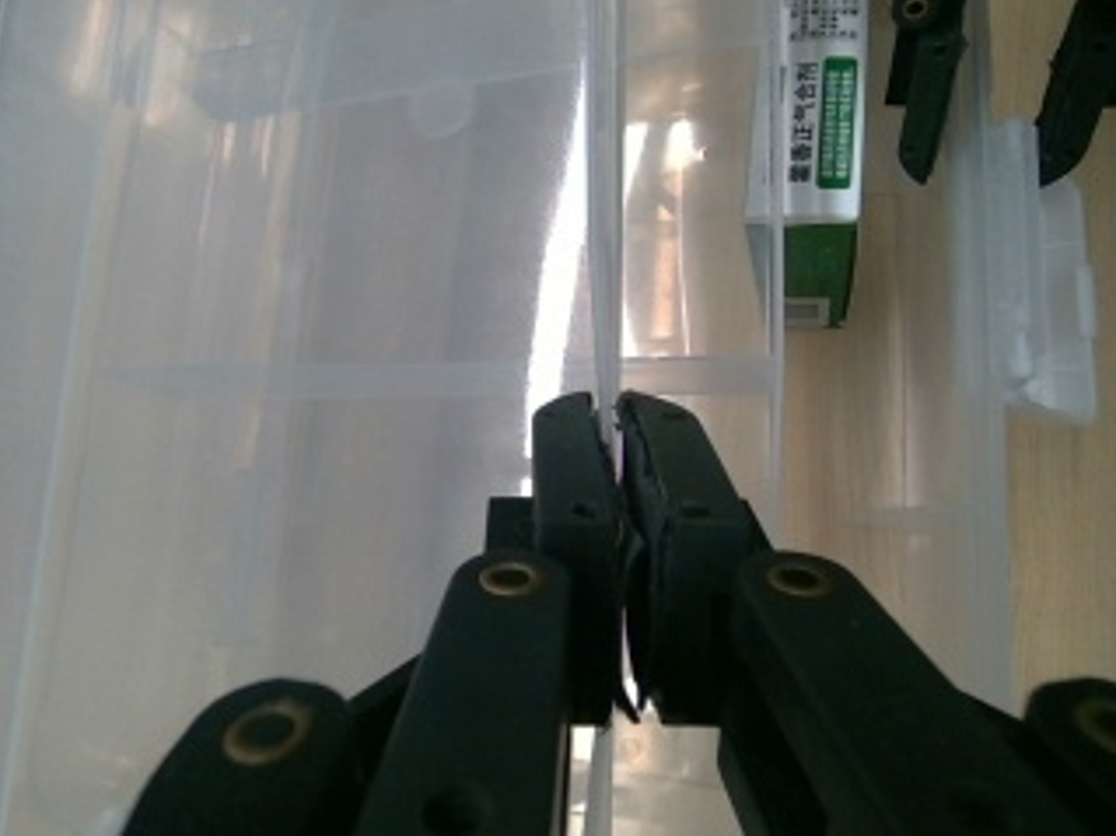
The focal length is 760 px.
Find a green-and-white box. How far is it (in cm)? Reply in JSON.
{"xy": [820, 68], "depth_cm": 19.3}
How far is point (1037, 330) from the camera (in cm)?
16.6
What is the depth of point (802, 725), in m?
0.06
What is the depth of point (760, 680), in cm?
6.7
